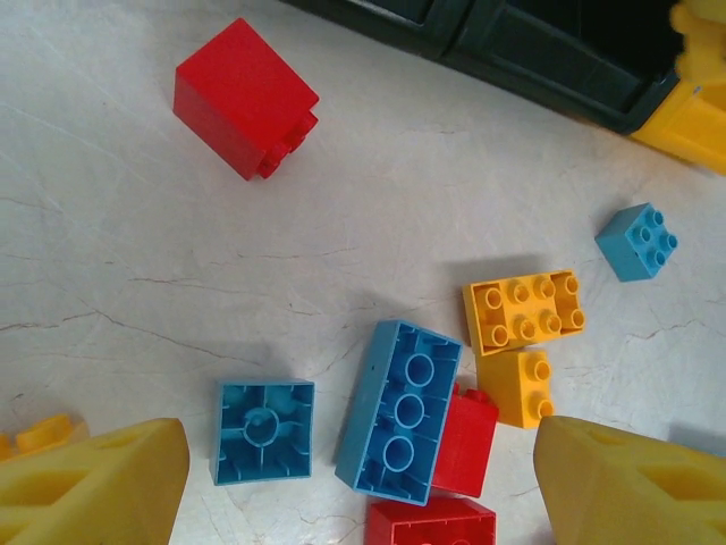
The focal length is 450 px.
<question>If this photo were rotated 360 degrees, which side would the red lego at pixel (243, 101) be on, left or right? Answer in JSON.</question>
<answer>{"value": "left"}</answer>
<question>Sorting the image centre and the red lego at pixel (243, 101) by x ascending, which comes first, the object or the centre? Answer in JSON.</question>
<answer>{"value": "the object"}</answer>
